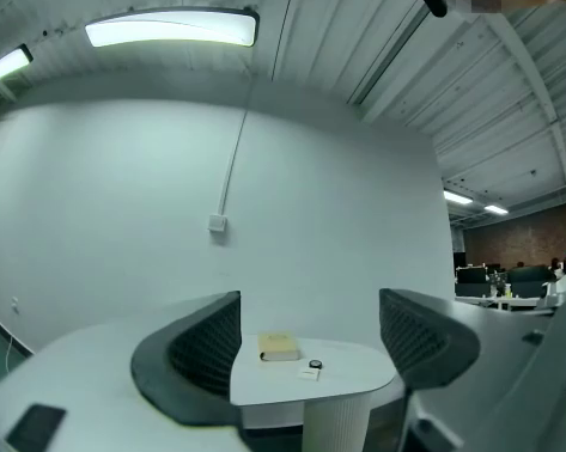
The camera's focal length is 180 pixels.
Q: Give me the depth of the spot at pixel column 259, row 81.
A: About 125.3 cm.
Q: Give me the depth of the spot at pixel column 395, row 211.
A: About 123.7 cm.
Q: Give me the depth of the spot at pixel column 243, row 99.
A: About 119.9 cm.
